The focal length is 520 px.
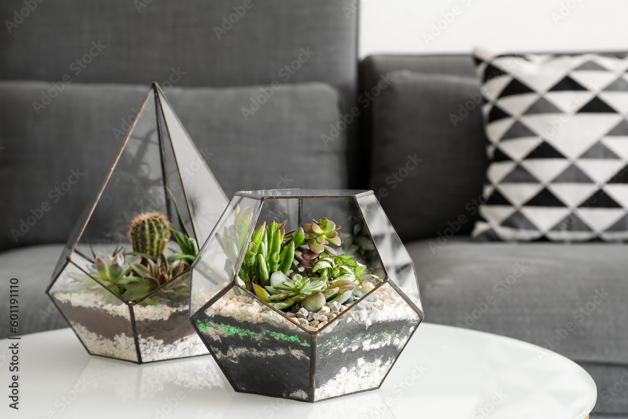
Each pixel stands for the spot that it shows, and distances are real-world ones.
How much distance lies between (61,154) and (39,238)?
8.9 inches

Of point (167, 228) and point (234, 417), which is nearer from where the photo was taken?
point (234, 417)

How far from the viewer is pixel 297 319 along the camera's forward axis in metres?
0.45

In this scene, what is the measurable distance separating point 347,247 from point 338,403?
141mm

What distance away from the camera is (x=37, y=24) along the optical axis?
1629 mm

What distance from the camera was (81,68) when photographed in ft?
5.39

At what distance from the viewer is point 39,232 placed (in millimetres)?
1364

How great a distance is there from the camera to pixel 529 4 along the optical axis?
1841 mm

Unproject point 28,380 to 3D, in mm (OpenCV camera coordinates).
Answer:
(-292, 175, 537)

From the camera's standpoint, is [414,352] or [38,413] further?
[414,352]

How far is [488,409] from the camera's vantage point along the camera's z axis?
0.46 meters

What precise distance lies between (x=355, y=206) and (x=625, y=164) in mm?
1057

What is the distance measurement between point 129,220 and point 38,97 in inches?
38.9

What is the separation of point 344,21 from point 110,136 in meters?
0.80

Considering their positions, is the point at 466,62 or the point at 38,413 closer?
the point at 38,413

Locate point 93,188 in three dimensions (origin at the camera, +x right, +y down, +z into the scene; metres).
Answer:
(-0.57, -0.05, 1.35)

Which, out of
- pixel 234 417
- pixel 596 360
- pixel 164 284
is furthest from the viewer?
pixel 596 360

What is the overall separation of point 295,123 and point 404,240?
1.53ft

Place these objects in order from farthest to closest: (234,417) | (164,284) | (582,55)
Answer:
(582,55) → (164,284) → (234,417)

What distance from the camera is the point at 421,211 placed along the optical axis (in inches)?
59.1

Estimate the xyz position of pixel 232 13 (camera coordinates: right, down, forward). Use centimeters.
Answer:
(-26, -62, 165)

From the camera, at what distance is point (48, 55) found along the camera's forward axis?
1.64 metres

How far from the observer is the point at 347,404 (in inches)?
18.5
